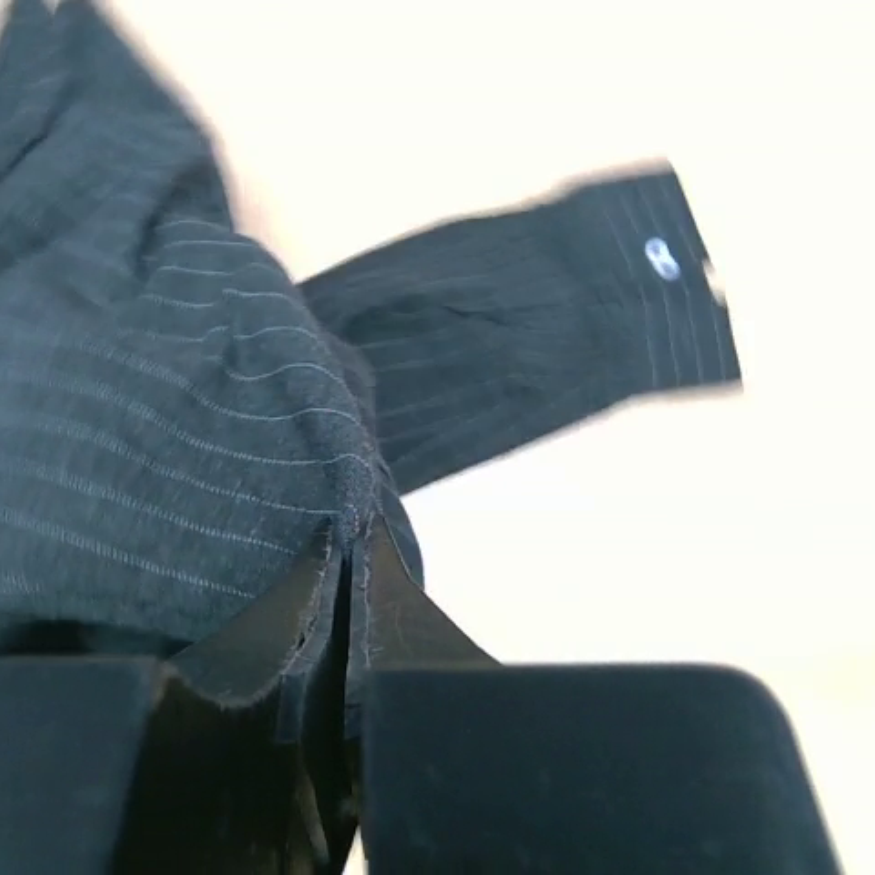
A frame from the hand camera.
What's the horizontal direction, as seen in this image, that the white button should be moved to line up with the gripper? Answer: Left.
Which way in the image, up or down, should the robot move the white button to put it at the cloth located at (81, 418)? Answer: Down.
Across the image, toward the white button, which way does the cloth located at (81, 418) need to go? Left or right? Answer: Right.
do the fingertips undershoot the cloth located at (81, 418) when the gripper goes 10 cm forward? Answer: No.
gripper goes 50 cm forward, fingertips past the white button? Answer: Yes.
